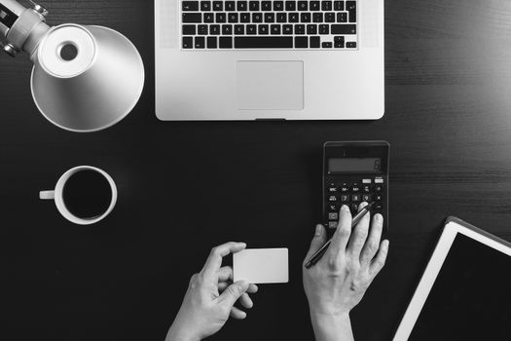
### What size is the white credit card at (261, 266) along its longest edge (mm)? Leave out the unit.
89

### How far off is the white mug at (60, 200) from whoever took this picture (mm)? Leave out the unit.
900

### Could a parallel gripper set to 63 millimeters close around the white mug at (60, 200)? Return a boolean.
false

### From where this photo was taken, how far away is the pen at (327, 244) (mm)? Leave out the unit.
951

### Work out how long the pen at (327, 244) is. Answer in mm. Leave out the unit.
146

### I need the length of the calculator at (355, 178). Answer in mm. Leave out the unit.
154

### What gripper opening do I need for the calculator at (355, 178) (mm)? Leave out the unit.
107

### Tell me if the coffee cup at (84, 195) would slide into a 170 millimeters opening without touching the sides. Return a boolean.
true

